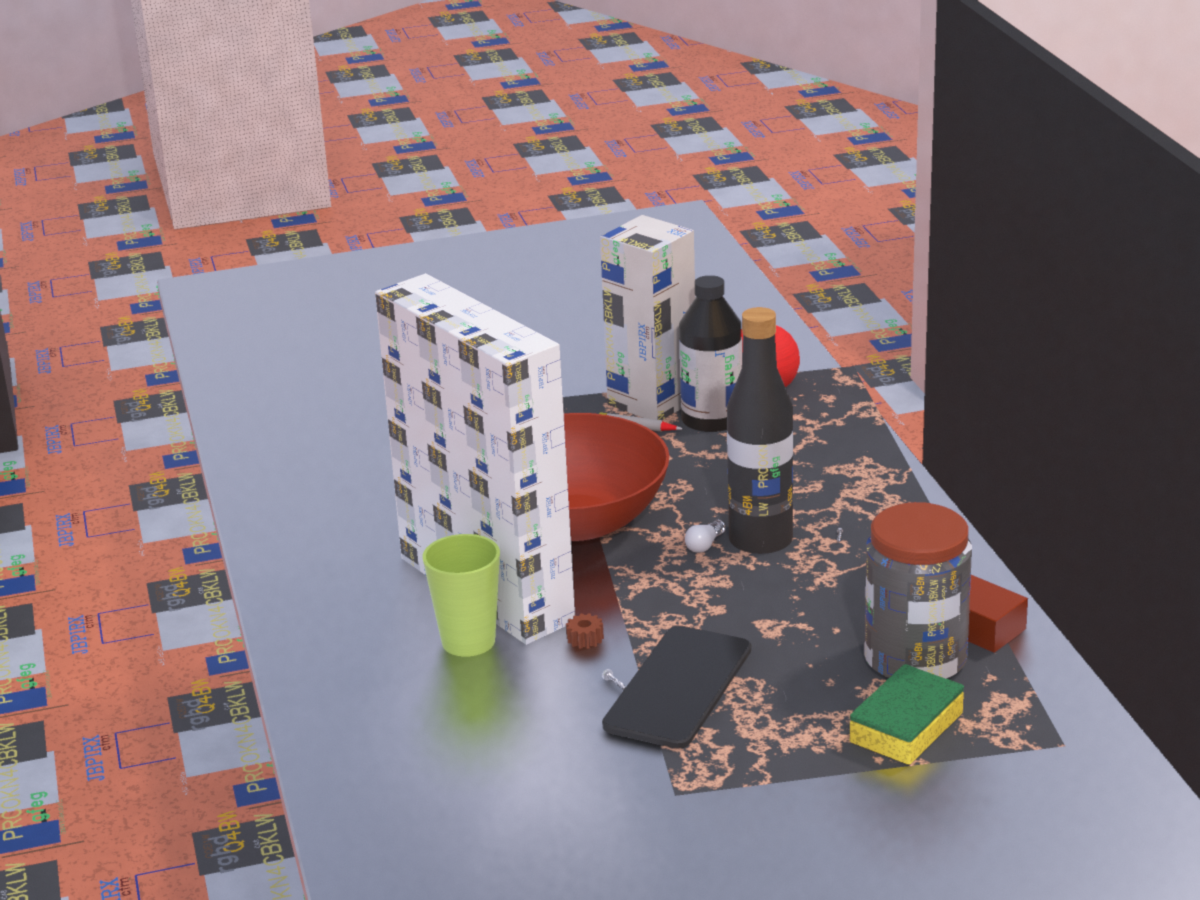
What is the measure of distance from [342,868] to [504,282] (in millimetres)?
1058

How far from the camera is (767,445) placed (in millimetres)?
2032

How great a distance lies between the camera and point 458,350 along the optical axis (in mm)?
1892

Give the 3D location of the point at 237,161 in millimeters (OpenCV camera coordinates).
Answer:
(-768, -611, 4774)

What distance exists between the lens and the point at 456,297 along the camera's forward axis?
6.409 ft

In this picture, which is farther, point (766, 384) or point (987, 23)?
point (987, 23)

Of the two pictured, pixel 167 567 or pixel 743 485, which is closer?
pixel 743 485

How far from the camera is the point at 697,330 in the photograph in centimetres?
224.8

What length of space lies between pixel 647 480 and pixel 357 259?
69.9cm

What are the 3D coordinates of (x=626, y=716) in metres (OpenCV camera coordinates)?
(0.022, 0.220, 1.858)

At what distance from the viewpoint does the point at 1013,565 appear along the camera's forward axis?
2.860 metres

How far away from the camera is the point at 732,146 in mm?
5098

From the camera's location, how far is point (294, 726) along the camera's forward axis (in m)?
1.880

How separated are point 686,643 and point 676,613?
0.201 ft

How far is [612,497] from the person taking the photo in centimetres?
217.7

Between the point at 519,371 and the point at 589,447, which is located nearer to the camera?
the point at 519,371

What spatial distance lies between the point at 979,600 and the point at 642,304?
0.509 metres
